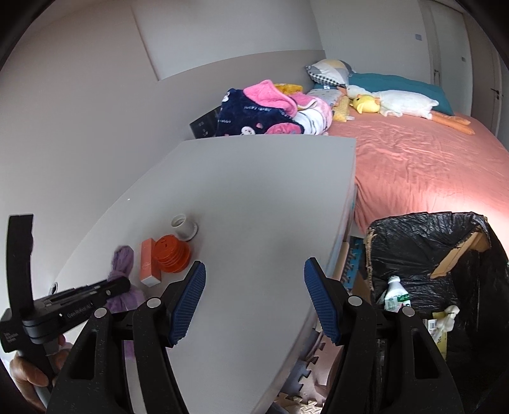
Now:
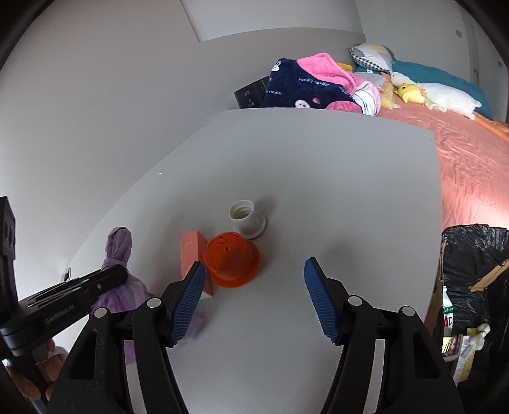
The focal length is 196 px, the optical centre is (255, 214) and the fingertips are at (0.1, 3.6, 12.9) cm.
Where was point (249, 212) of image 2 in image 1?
[182, 221]
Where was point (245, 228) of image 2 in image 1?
[181, 232]
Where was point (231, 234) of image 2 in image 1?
[168, 235]
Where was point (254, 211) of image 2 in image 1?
[187, 220]
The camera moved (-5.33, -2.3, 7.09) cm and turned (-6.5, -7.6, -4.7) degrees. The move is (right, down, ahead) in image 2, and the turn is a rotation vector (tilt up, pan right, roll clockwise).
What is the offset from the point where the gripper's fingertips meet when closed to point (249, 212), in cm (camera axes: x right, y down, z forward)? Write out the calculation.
In image 1: (182, 221)
Lens distortion: too large to triangulate
Depth by eye ≈ 18.1 cm
Right of the camera = (x - centre x) * depth / focal length = (249 - 255) * 18.1 / 196 = -0.6 cm
Down from the camera = (y - centre y) * depth / focal length = (212 - 214) * 18.1 / 196 = -0.2 cm
Offset = (right, down, depth) - fingertips = (-0.6, -0.2, 18.1) - (0.1, 3.6, 12.9) = (-0.7, -3.8, 5.2) cm
Between the fingers? no
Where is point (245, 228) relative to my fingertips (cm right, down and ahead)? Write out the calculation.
In image 1: (181, 232)
Lens distortion: too large to triangulate
Depth by eye ≈ 17.6 cm
Right of the camera = (x - centre x) * depth / focal length = (245 - 255) * 17.6 / 196 = -0.9 cm
Down from the camera = (y - centre y) * depth / focal length = (228 - 214) * 17.6 / 196 = 1.3 cm
Offset = (right, down, depth) - fingertips = (-0.9, 1.3, 17.6) - (0.1, 3.6, 12.9) = (-1.0, -2.3, 4.7) cm
Between the fingers? no
